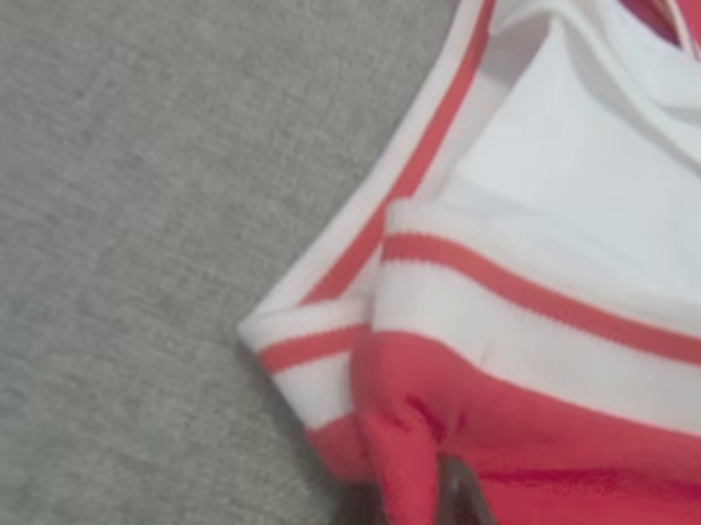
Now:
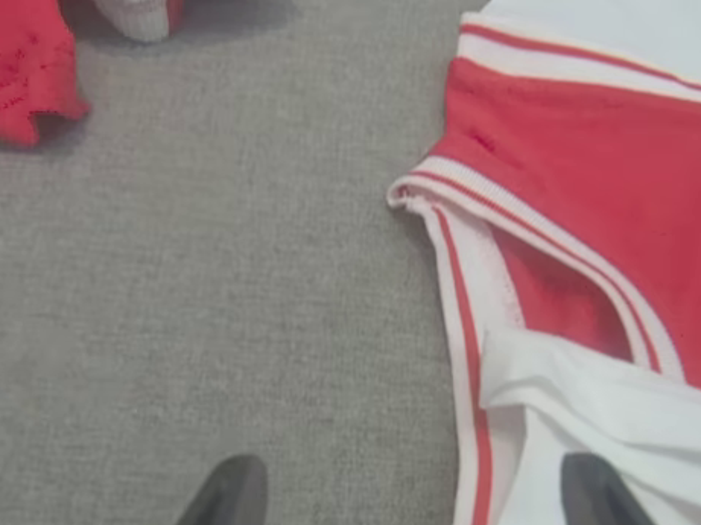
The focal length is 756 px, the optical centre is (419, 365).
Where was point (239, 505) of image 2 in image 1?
moved
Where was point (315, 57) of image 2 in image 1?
out of view
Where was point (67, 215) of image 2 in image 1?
out of view
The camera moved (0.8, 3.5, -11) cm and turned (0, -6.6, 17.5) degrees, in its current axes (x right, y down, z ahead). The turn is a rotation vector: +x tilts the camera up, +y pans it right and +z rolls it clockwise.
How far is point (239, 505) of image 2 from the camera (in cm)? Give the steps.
Match in image 1: it moved, so can't triangulate
Depth by eye ≈ 9.4 cm
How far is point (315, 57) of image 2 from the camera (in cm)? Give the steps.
Match in image 1: out of view, so can't triangulate
Depth by eye ≈ 25.4 cm
